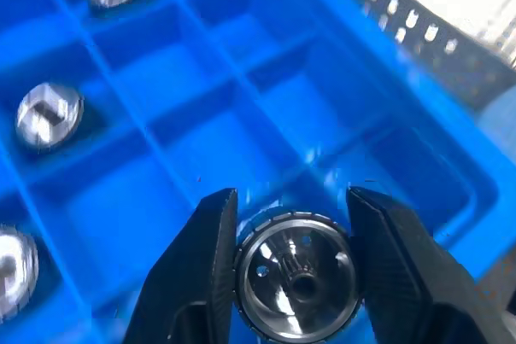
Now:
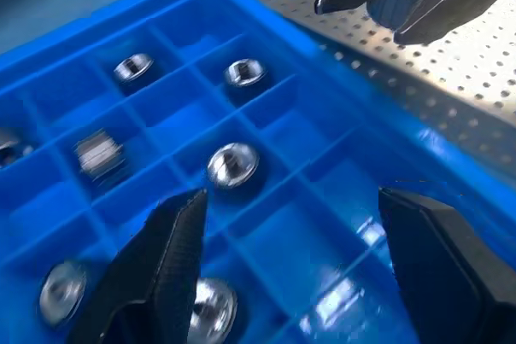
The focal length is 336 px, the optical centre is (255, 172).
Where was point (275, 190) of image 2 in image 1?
[153, 6]
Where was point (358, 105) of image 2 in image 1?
out of view
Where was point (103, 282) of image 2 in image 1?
on the gripper
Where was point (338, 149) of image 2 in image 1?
out of view
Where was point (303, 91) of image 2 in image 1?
out of view
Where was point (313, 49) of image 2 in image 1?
out of view
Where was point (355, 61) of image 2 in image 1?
out of view
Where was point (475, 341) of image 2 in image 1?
on the gripper
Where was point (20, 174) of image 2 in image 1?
out of view
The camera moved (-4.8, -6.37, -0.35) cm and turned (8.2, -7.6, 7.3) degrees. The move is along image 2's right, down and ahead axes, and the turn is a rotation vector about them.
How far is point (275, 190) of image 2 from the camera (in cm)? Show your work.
Same point in image 1: (153, 6)
Lens distortion: small
With the camera's turn undone = (153, 6) rotated by (-8.2, 7.6, -7.3) degrees = (189, 77)
Shift in y = 77 − 190 = -113 px
Pixels from centre = 77 − 172 = -95 px
Depth = (focal length × move down − pixels from centre × move ahead) / shift = (336 × (-6.37) − (-95) × (-0.35)) / (-113) = (-2140.32 − 33.25) / (-113) = -2173.57 / (-113) = 19.2 cm
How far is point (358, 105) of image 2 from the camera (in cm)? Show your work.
Same point in image 1: out of view, so can't triangulate
Depth by eye ≈ 18.5 cm
